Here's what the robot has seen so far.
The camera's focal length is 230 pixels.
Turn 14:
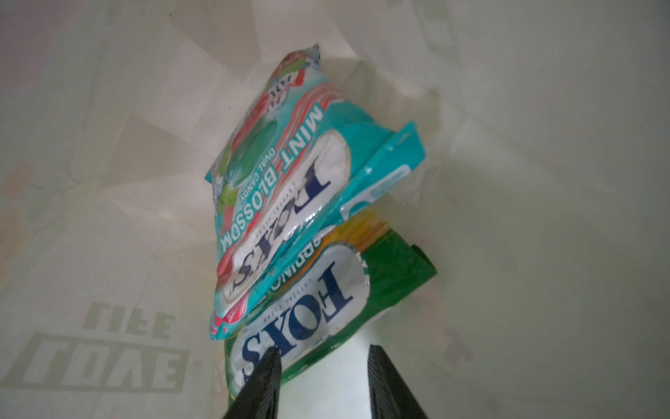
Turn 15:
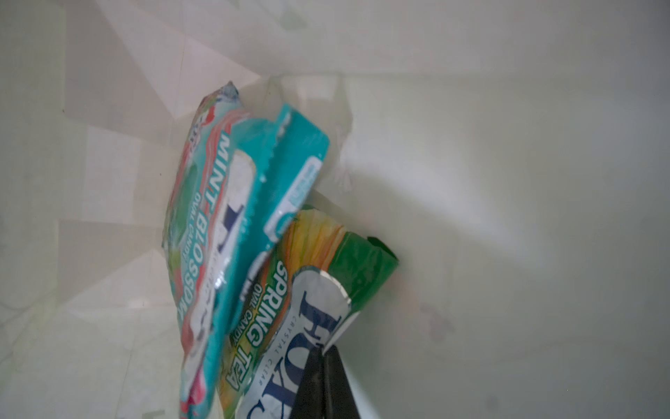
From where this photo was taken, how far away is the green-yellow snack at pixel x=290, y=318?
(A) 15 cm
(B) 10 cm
B
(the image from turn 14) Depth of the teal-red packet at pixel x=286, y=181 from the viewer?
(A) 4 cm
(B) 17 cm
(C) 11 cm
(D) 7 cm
C
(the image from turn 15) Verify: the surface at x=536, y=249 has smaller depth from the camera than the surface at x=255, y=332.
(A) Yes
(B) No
A
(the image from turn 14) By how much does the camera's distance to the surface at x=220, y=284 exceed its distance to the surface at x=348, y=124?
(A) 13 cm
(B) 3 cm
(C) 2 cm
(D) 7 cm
B
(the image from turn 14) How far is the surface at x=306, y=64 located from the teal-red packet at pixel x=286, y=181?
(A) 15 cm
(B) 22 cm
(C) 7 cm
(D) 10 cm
C
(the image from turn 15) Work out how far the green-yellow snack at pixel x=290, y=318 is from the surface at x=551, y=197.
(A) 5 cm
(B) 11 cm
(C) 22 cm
B
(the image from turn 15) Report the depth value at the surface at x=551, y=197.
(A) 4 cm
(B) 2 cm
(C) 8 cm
C
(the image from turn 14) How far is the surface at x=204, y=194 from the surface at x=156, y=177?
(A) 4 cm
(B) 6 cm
A
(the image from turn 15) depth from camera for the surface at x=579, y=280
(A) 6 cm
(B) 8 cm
B
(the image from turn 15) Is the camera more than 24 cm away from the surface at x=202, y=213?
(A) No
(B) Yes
A
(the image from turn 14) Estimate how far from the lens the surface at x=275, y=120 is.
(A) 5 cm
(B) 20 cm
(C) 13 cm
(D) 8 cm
C
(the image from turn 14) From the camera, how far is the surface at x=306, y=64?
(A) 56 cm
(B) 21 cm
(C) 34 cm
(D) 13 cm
D
